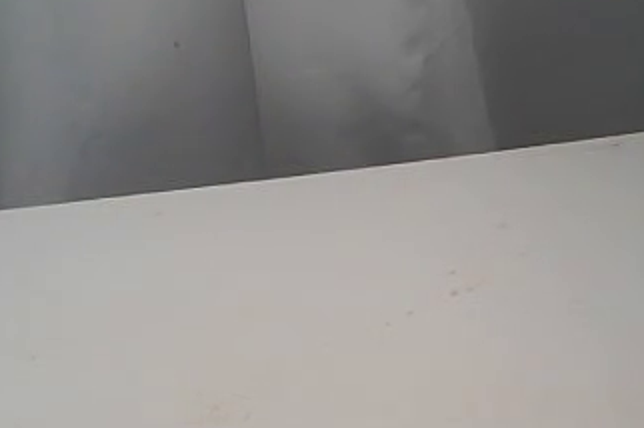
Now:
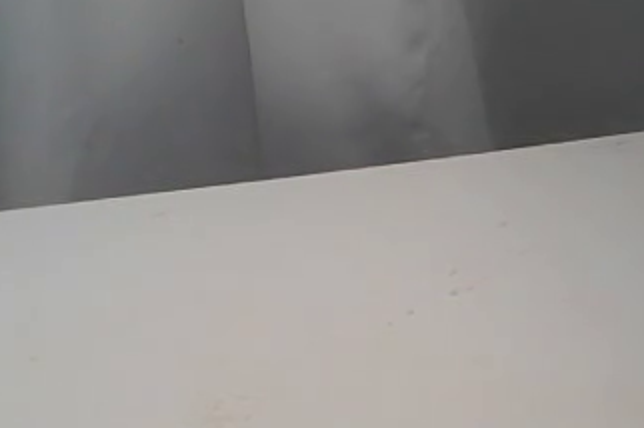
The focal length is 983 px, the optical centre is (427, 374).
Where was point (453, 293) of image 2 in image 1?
[452, 293]
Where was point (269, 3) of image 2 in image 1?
[268, 3]
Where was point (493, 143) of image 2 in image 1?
[495, 143]
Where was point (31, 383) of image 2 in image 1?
[29, 382]
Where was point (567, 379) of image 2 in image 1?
[566, 379]
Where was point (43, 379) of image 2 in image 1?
[41, 378]
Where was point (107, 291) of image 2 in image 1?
[105, 291]
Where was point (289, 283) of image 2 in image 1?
[288, 283]
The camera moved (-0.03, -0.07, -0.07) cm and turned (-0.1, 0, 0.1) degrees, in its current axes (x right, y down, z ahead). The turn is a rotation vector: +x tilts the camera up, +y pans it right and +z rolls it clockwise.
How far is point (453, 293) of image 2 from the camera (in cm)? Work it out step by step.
Same point in image 1: (452, 293)
Lens distortion: small
With the camera's turn undone = (452, 293) rotated by (0.1, 0, -0.1) degrees = (452, 291)
Disparity in y = 291 - 293 = -2 px, too small to triangulate
Estimated depth ≈ 52.7 cm
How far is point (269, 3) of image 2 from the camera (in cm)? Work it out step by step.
Same point in image 1: (268, 3)
Lens distortion: small
With the camera's turn undone = (268, 3) rotated by (0.1, 0, -0.1) degrees = (267, 1)
Disparity in x = 267 - 269 = -2 px, too small to triangulate
Estimated depth ≈ 66.9 cm
